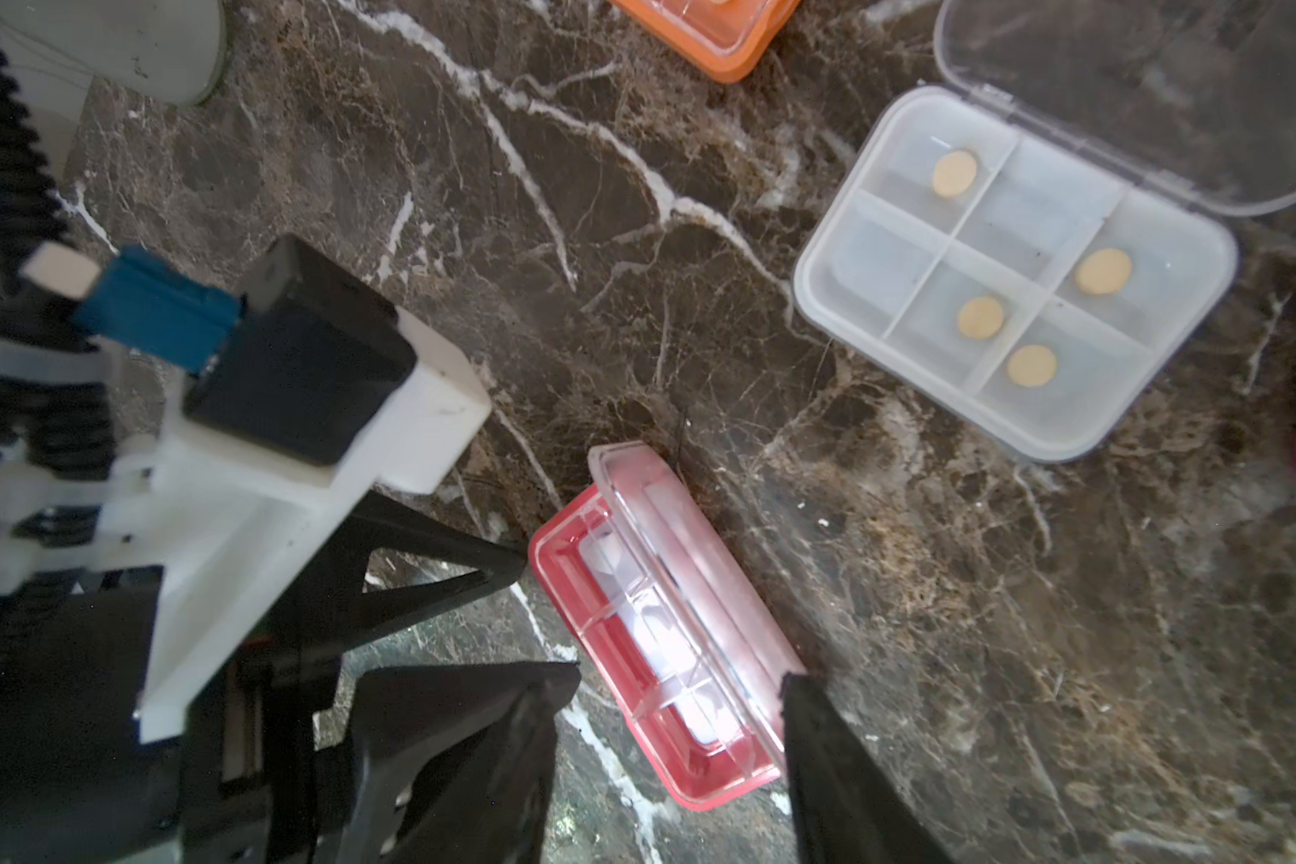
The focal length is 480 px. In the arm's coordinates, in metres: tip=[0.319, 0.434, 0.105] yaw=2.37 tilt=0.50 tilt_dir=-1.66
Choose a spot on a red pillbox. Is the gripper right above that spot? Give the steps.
Red pillbox: at (653, 621)
Where the gripper would land: (749, 556)
Gap right in the picture ~ -0.038 m
Gap up in the picture ~ -0.028 m
Picture right, in the arm's axes = (cos(yaw), sin(yaw)) = (cos(2.37), sin(2.37)) = (-0.717, 0.697)
Picture up, in the arm's axes = (-sin(yaw), cos(yaw)) = (-0.697, -0.717)
Move = gap right * picture right + gap up * picture up = -0.038 * (-0.717, 0.697) + (-0.028) * (-0.697, -0.717) = (0.047, -0.006) m
Target = tip + move = (0.319, 0.434) + (0.047, -0.006) = (0.366, 0.428) m
Length of the move = sqrt(0.047**2 + (-0.006)**2) = 0.047 m
Lined up (within 0.02 m)? 0.047 >= 0.02, so no
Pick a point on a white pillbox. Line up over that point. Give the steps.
White pillbox: at (1019, 269)
Where the gripper would land: (749, 556)
Gap right in the picture ~ 0.074 m
Gap up in the picture ~ 0.089 m
Picture right, in the arm's axes = (cos(yaw), sin(yaw)) = (cos(2.37), sin(2.37)) = (-0.717, 0.697)
Picture up, in the arm's axes = (-sin(yaw), cos(yaw)) = (-0.697, -0.717)
Move = gap right * picture right + gap up * picture up = 0.074 * (-0.717, 0.697) + 0.089 * (-0.697, -0.717) = (-0.115, -0.012) m
Target = tip + move = (0.319, 0.434) + (-0.115, -0.012) = (0.204, 0.422) m
Length of the move = sqrt((-0.115)**2 + (-0.012)**2) = 0.116 m
Already lined up (within 0.02 m)? 0.116 >= 0.02, so no
